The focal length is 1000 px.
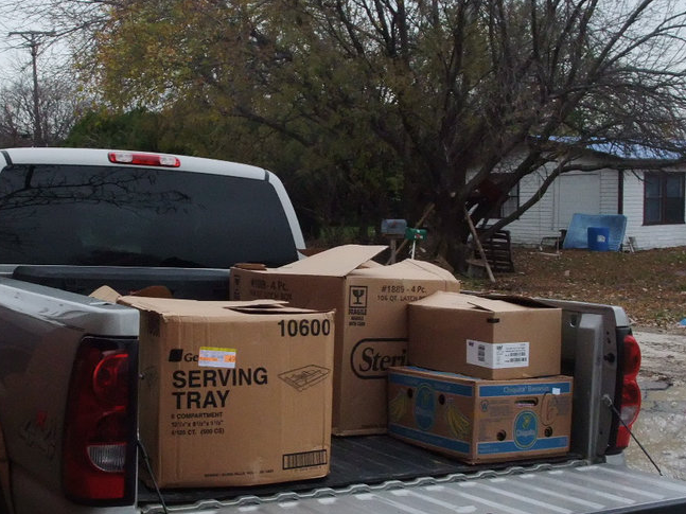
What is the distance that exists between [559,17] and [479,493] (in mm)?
17883

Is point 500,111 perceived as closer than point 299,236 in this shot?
No

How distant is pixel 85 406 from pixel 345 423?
4.58 ft

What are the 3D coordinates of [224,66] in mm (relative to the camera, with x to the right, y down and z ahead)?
(-2403, -3837, 20318)

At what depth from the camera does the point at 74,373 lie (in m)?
2.77

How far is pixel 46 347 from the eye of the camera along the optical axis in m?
2.96

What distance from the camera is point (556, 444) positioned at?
377cm

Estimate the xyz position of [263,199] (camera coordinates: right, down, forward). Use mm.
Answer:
(-414, -295, 5201)

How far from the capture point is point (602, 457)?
3803mm

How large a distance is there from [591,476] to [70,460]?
1.85m

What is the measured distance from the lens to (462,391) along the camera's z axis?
363 cm

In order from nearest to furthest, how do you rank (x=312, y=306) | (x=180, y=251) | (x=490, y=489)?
(x=490, y=489) → (x=312, y=306) → (x=180, y=251)

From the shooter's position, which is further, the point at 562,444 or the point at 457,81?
the point at 457,81

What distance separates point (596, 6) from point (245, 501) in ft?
60.4

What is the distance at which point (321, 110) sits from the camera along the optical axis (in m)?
21.4

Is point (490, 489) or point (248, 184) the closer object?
point (490, 489)

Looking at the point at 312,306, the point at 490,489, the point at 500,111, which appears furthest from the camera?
the point at 500,111

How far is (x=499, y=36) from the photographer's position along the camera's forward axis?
20.4 m

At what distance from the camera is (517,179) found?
23.4 metres

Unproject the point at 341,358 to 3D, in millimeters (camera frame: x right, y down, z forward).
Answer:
(-5, 397, 3886)

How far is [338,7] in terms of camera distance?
2057cm

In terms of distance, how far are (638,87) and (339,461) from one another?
57.1 feet

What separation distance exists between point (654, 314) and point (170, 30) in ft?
34.9
